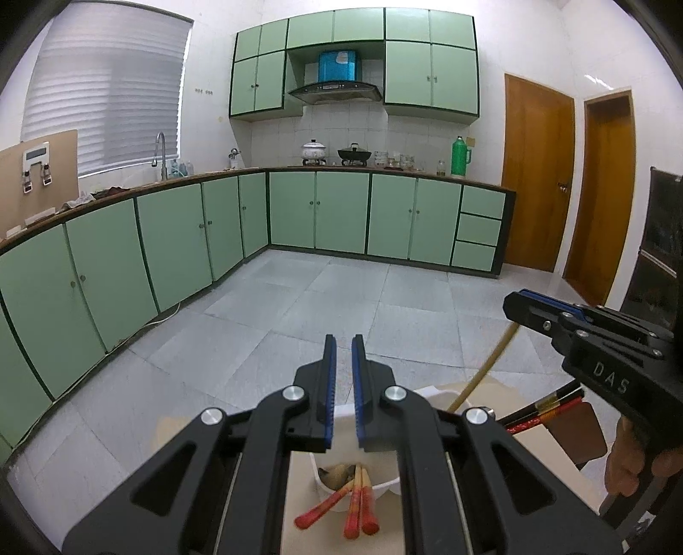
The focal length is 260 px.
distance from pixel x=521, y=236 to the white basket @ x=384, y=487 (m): 2.84
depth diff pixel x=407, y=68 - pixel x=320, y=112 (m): -0.73
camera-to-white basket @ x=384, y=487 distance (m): 0.14
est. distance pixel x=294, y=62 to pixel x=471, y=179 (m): 2.07
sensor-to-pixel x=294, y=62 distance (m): 1.86
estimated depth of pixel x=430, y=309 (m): 1.54
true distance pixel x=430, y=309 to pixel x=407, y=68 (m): 1.87
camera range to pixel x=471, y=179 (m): 2.18
